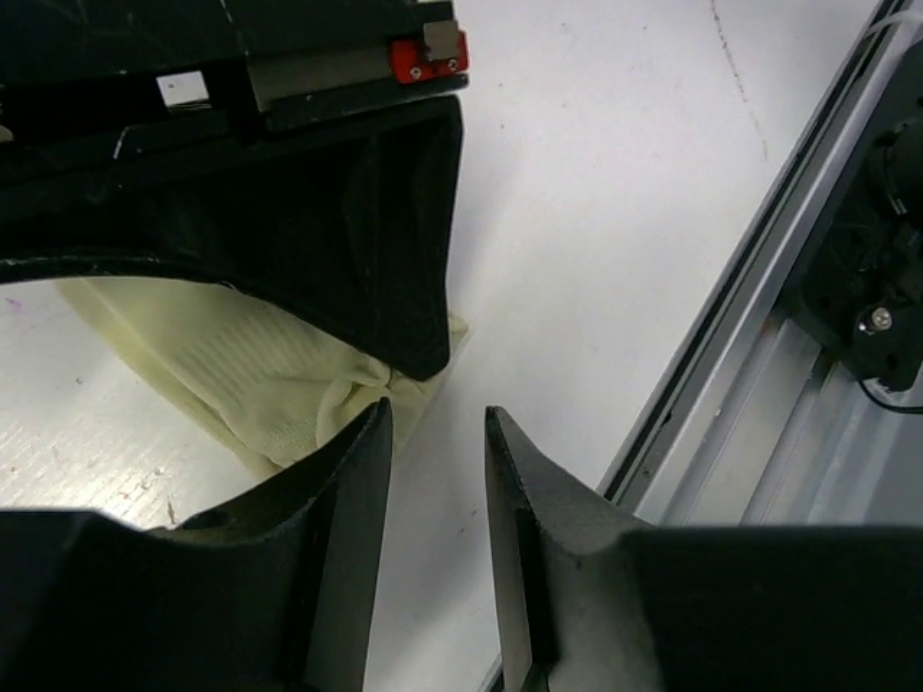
Along where the gripper points, the separation between its tips and the fabric at 257,375 is 0.017m.
Measured against the claw, the fabric at 257,375 lies left.
